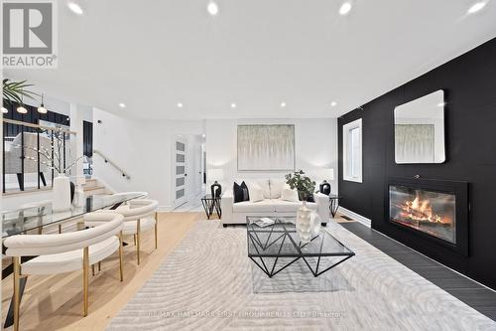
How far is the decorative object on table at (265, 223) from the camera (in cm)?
319.9
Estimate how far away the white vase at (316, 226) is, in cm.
272.3
